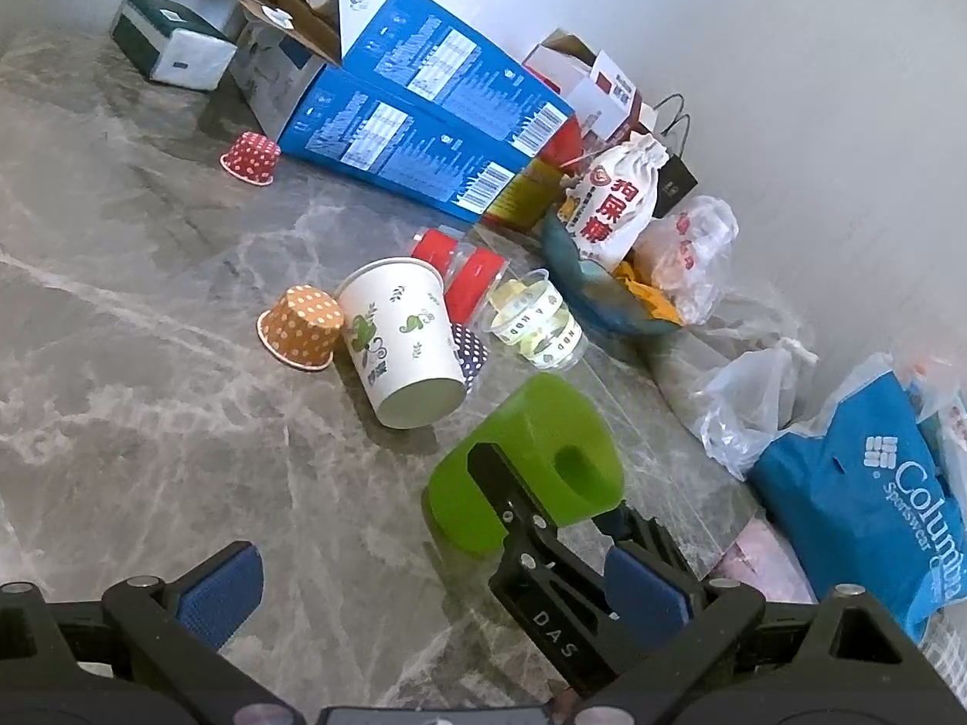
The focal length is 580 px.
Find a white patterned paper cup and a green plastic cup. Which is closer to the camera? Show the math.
White patterned paper cup: pixel (400, 341), depth ≈ 30.9 cm
Green plastic cup: pixel (554, 439), depth ≈ 24.6 cm
Depths: 24.6 < 30.9
Answer: green plastic cup
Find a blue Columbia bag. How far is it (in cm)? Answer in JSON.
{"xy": [859, 502], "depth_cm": 60.6}
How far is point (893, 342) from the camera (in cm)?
80.9
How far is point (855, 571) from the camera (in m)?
0.587
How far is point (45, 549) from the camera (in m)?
0.166
